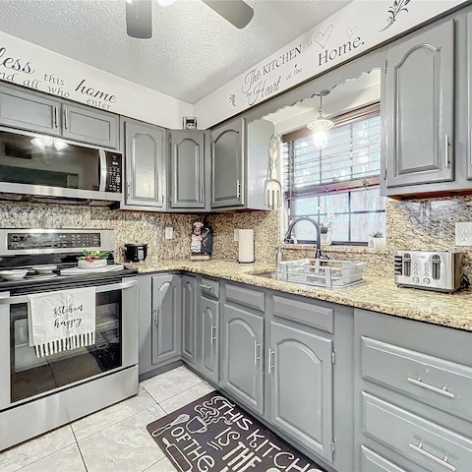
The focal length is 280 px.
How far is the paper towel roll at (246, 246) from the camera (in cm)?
254.7
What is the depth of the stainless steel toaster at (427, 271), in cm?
136.3
